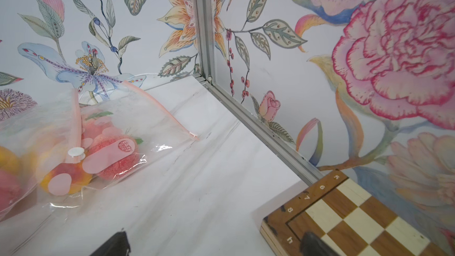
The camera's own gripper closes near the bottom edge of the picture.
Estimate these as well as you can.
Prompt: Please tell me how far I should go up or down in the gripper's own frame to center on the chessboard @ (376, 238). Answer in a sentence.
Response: It's 6.3 cm down.

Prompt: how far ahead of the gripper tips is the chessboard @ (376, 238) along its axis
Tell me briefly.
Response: About 5.1 cm.

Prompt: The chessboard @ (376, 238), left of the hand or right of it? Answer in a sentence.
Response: I'm going with right.

